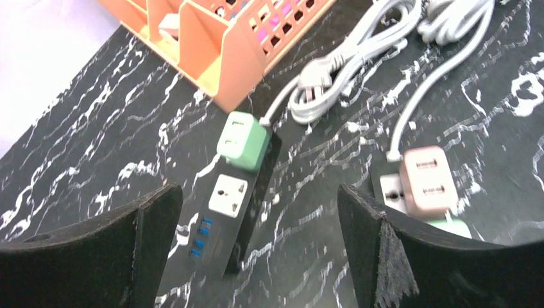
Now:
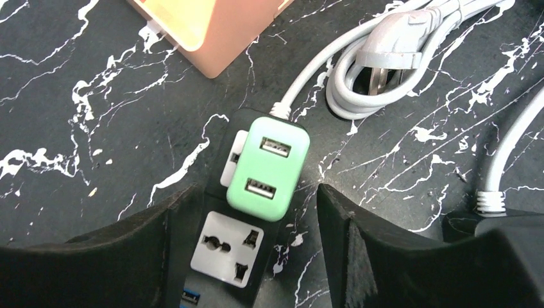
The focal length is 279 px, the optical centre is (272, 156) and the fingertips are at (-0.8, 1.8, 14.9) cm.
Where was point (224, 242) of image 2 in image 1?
[225, 193]
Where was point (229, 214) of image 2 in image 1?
[229, 174]
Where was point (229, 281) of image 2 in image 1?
[228, 214]
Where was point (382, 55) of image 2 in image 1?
[304, 81]
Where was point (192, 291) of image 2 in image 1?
[209, 220]
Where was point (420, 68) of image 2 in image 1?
[335, 85]
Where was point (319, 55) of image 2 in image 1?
[284, 90]
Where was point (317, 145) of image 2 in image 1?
[288, 141]
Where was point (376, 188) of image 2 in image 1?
[324, 161]
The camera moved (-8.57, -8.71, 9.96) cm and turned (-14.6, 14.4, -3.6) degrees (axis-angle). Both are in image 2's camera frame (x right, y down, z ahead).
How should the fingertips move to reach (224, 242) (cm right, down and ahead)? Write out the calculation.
In image 1: (225, 193)
Lens distortion: small
Without the rotation = (225, 193) rotated by (14.6, -14.4, 3.6) degrees = (148, 116)
Shift in y = 116 - 242 = -126 px
Pixels from centre = 116 - 156 = -40 px
Depth = (focal length * move down - pixels from centre * move ahead) / shift = (279 * (-8.71) - (-40) * 9.96) / (-126) = (-2430.09 - (-398.4)) / (-126) = -2031.69 / (-126) = 16.1 cm
Right of the camera = (x - centre x) * depth / focal length = (224 - 272) * 16.1 / 279 = -2.8 cm
Down from the camera = (y - centre y) * depth / focal length = (242 - 156) * 16.1 / 279 = 5.0 cm
From the fingertips = (right, down, depth) - fingertips = (-2.8, 5.0, 16.1) - (-0.8, 1.8, 14.9) = (-2.0, 3.2, 1.2) cm
Would closing now pinch that exact spot? no
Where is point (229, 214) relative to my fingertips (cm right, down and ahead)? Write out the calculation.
In image 1: (229, 174)
Lens distortion: small
Without the rotation = (229, 174) rotated by (14.6, -14.4, 3.6) degrees = (152, 95)
Shift in y = 95 - 214 = -119 px
Pixels from centre = 95 - 156 = -61 px
Depth = (focal length * move down - pixels from centre * move ahead) / shift = (279 * (-8.71) - (-61) * 9.96) / (-119) = (-2430.09 - (-607.56)) / (-119) = -1822.53 / (-119) = 15.3 cm
Right of the camera = (x - centre x) * depth / focal length = (229 - 272) * 15.3 / 279 = -2.4 cm
Down from the camera = (y - centre y) * depth / focal length = (214 - 156) * 15.3 / 279 = 3.2 cm
From the fingertips = (right, down, depth) - fingertips = (-2.4, 3.2, 15.3) - (-0.8, 1.8, 14.9) = (-1.6, 1.4, 0.4) cm
Would closing now pinch that exact spot? maybe
